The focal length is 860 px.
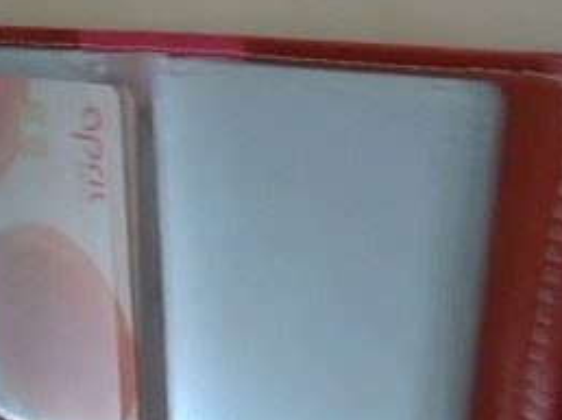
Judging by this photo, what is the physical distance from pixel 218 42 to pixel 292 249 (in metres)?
0.04

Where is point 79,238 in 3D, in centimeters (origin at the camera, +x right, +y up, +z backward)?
(-4.2, -0.6, -17.7)

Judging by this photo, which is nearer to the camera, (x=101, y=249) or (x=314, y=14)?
(x=314, y=14)

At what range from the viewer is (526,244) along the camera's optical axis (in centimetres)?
12.4

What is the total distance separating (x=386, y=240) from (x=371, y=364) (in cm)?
2.1

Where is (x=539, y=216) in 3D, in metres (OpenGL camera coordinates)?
(0.034, -0.001, -0.122)

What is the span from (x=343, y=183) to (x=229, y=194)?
0.074 ft

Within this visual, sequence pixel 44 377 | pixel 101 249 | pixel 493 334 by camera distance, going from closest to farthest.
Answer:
pixel 493 334, pixel 101 249, pixel 44 377

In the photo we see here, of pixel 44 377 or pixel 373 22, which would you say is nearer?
pixel 373 22

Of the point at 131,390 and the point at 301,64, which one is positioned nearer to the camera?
the point at 301,64

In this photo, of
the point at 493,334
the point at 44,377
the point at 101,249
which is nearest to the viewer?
the point at 493,334

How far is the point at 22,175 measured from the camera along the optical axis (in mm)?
184

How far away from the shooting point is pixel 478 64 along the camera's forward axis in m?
0.13

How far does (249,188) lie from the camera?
14.7 centimetres

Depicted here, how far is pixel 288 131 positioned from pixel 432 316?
3.6 cm

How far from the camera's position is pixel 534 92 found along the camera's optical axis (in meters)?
0.12

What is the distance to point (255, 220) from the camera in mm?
147

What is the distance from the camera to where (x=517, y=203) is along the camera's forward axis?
0.12m

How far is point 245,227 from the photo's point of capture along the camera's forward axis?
0.489ft

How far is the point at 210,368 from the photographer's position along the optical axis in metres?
0.16

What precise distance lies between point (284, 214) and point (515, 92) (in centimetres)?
4.0

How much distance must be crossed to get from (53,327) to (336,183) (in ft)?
0.28

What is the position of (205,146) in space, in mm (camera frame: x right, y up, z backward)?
(-13, 11, -150)
